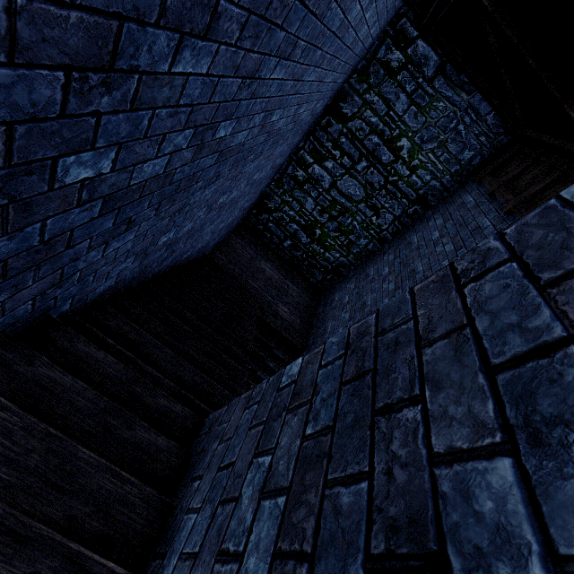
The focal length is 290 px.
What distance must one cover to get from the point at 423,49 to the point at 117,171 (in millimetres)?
7867

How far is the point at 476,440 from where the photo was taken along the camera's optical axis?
0.64m

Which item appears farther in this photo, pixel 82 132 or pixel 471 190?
pixel 471 190

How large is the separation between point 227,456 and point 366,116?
27.3 feet

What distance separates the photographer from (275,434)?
136 cm

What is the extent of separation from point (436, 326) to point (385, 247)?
8500 mm

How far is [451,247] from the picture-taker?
19.8 ft

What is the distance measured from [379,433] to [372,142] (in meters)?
8.40

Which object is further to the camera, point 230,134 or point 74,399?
point 230,134

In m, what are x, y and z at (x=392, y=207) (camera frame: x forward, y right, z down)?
(8.55, 3.14, -2.37)

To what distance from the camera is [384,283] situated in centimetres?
737

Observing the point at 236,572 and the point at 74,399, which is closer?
the point at 236,572

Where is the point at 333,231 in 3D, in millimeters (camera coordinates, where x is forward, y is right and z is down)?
(9492, 1528, -1824)

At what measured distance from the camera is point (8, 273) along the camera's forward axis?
58.0 inches

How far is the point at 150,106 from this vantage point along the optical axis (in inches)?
58.1

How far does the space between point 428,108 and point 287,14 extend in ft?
21.5

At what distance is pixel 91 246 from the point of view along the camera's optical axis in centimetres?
201

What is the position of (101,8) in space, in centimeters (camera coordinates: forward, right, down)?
(93, -60, -90)

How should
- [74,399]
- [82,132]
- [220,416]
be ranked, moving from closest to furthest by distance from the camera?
[82,132], [74,399], [220,416]

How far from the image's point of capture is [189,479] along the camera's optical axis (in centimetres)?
186

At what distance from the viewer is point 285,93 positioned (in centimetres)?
340

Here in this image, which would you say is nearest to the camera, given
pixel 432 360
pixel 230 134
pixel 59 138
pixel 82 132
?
pixel 432 360

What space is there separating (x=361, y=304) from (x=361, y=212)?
3.07 m
